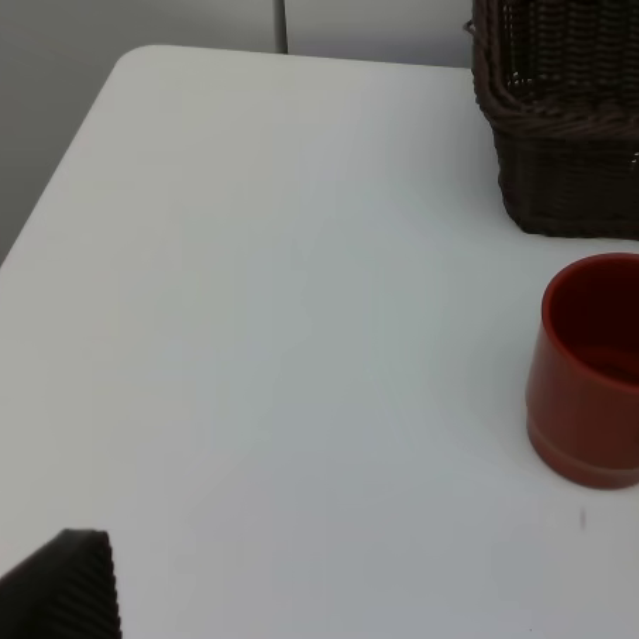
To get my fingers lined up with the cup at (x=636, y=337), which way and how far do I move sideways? Right: 13.0 centimetres.
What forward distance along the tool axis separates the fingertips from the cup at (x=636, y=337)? 28.7 centimetres.
